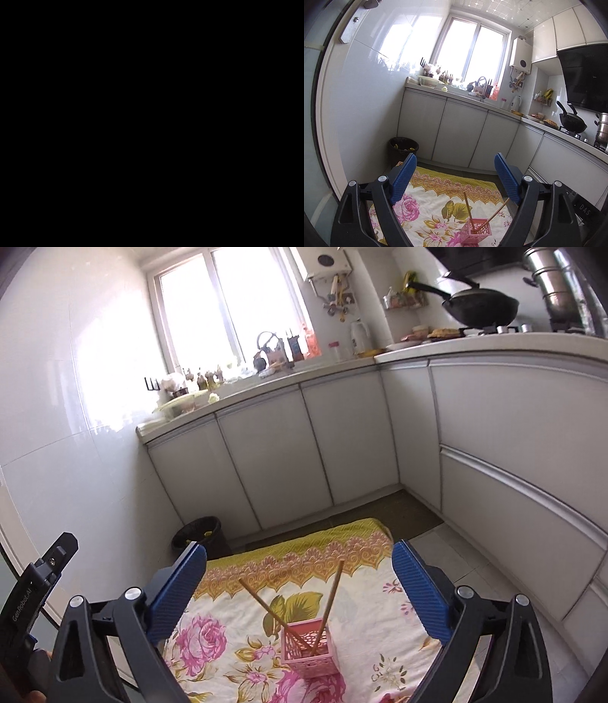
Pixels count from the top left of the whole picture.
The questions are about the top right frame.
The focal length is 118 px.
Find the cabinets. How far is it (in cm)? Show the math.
Position in the image: (460, 133)
Edge pixels: (438, 130), (477, 140)
Apparent span = √((477 − 438)² + (140 − 130)²) = 40 px
Physical span ≈ 39.3 cm
Depth = focal length × physical span / apparent span = 118 × 39.3 / 40 = 115.9 cm
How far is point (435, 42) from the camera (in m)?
1.381
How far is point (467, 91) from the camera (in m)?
1.568
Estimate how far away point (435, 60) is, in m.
1.538
